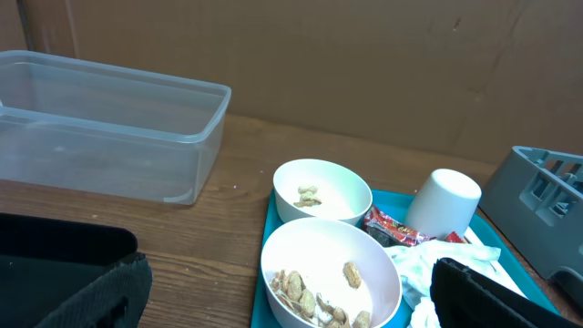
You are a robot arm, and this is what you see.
Suppose you stand behind the camera facing the same way. Which shoulder, right or left, is the red wrapper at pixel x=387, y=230 farther from? left
Which half of the photo could be discarded by mistake without losing the part of the teal tray at pixel x=393, y=201, left or right? left
Starting from the centre of the picture, which direction leads toward the teal tray at pixel x=393, y=201, right or left? right
Suppose a robot must pull the red wrapper, not push it, so it lines up with the image centre. Which side of the red wrapper should the gripper hold, left or right? left
